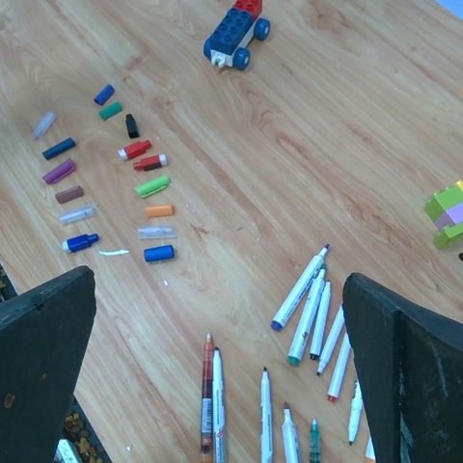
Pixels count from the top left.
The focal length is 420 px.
- how far in front of the tool tip is the purple cap at (64, 169), along the approach
Use inches.
- about 11.8 inches
- Which way is the thin green pen at (314, 426) from the gripper, left or right?
- right
- Work out how far the gripper fingertips are from the white pen at (285, 311). Use inches.
- about 11.4 inches
- Would you say the purple cap at (64, 169) is left or right of the gripper?
- left
